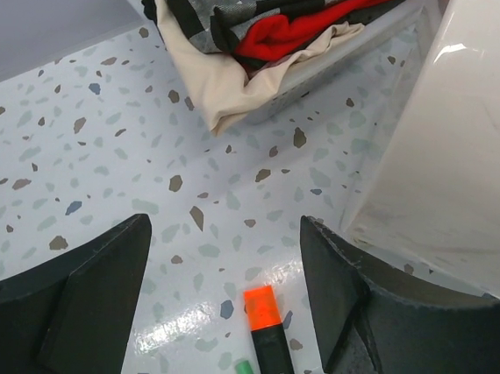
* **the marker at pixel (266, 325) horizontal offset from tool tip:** Right: 2.7 centimeters.
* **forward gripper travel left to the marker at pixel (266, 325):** 0.9 centimeters.
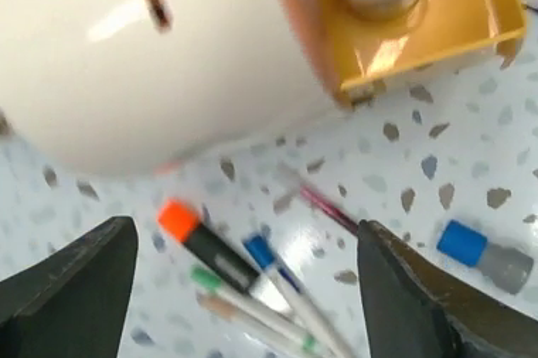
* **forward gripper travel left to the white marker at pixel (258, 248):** 16.0 centimeters.
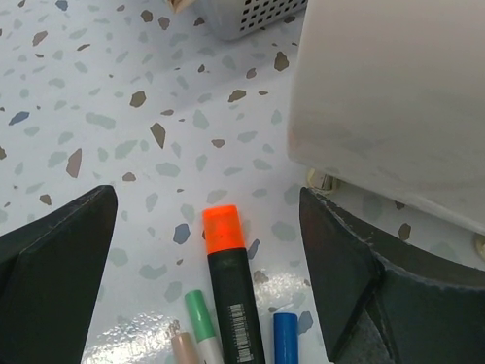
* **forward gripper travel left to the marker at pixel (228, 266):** 2.1 centimeters.
